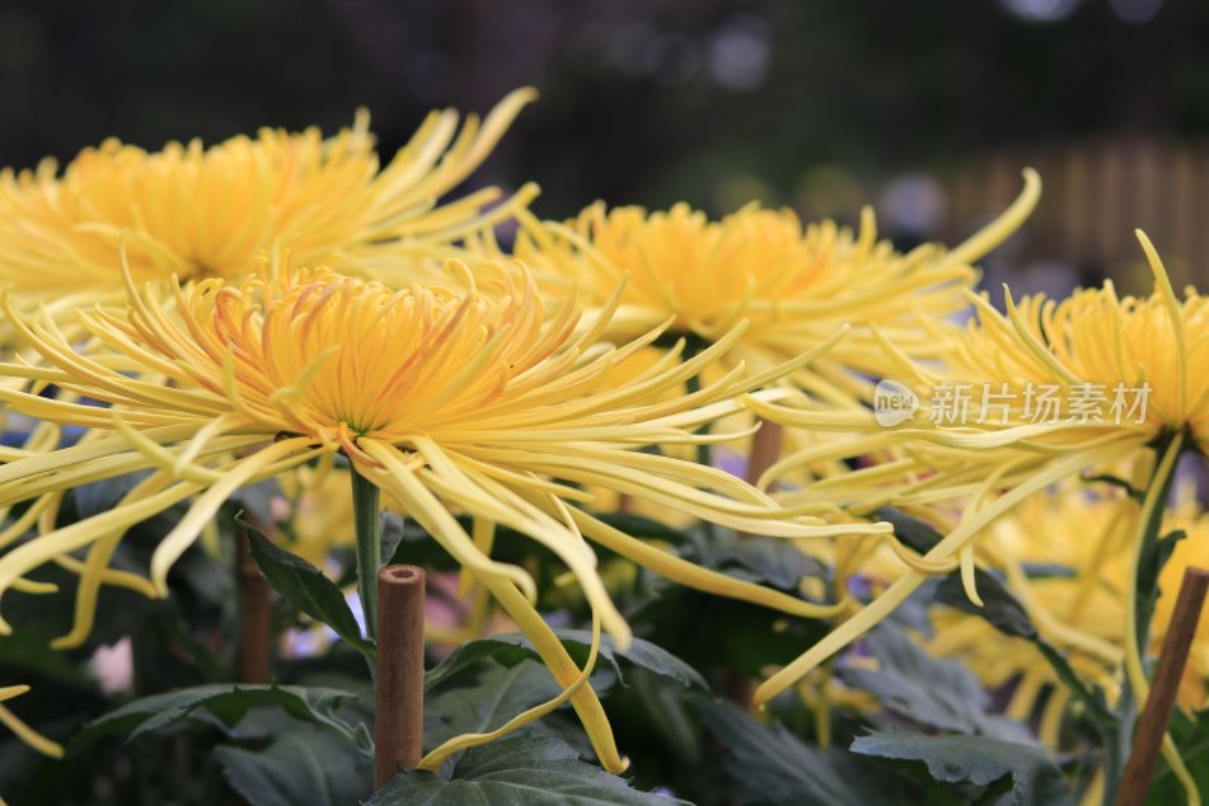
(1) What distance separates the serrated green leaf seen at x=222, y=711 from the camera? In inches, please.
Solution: About 19 in.
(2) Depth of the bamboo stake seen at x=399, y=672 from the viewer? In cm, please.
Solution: Around 44 cm.
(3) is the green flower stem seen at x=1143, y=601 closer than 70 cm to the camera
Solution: Yes
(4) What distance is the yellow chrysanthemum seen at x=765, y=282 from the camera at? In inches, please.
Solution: I'd say 22 in.
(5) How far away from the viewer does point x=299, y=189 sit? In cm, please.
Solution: I'd say 56 cm.
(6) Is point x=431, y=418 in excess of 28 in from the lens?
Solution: No
